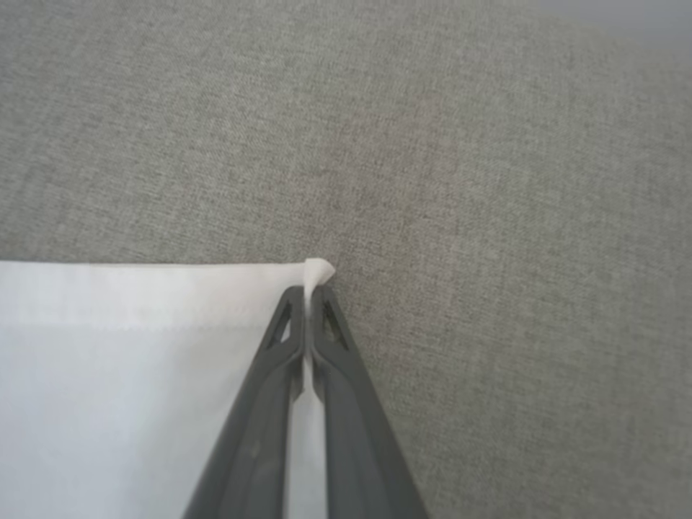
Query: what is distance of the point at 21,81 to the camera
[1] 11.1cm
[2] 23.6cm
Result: 1
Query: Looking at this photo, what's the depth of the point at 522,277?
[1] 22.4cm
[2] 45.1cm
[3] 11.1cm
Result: 3
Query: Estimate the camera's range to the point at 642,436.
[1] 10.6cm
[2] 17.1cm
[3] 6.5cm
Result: 1
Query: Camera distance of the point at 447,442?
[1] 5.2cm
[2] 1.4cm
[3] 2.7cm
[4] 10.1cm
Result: 4
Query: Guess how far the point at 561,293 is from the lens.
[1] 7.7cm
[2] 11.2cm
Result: 2
